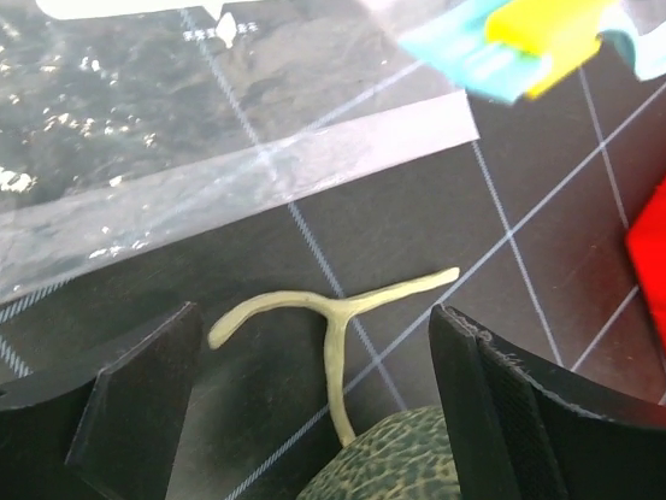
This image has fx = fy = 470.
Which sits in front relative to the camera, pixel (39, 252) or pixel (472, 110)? Pixel (39, 252)
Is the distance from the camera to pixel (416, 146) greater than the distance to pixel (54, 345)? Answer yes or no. Yes
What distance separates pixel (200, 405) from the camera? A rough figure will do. 0.17 metres
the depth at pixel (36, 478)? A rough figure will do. 0.06 metres
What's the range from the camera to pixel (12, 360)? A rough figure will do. 0.14 metres
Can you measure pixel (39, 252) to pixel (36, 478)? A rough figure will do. 0.10 metres
